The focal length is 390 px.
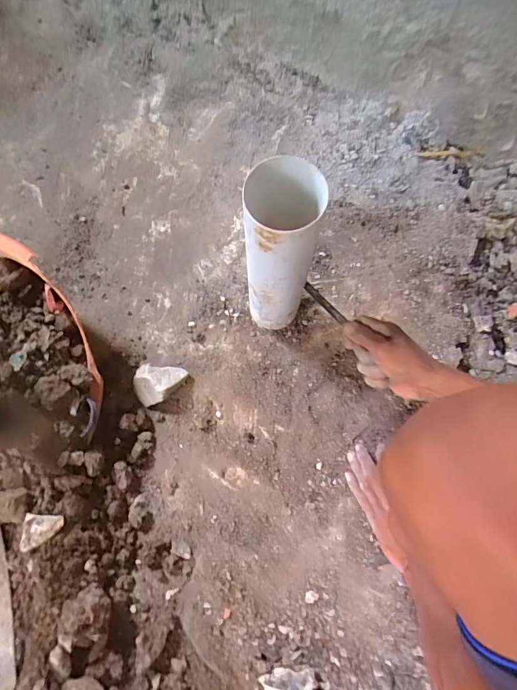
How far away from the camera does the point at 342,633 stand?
1.746 ft

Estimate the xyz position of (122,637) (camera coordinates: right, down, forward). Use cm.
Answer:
(-19.4, 41.6, 55.2)

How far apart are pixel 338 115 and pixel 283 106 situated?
0.12m

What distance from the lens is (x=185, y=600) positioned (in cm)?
56.7

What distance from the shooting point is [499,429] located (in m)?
0.18

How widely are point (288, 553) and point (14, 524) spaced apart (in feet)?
1.32

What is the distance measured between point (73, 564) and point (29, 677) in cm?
13.1

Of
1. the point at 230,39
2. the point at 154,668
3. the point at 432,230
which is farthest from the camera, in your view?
the point at 230,39

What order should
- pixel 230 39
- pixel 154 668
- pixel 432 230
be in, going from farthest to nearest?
pixel 230 39, pixel 432 230, pixel 154 668

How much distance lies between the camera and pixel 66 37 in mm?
965

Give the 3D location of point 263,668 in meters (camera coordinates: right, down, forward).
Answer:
(0.006, 0.436, 0.523)

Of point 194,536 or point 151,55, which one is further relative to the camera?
point 151,55

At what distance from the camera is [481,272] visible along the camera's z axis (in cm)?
72.1

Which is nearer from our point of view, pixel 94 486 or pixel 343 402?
pixel 94 486

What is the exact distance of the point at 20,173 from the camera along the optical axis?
832mm

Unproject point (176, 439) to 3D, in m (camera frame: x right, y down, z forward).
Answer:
(-0.137, 0.159, 0.649)

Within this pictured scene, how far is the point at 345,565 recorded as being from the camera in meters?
0.55

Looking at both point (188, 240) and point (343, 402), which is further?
point (188, 240)

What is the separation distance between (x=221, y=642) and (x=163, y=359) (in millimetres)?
434

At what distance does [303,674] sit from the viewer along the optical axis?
1.667 ft

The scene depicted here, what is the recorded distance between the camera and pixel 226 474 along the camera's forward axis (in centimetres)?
62.2

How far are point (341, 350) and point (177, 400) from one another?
0.979 feet

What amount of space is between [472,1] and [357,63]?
0.22m
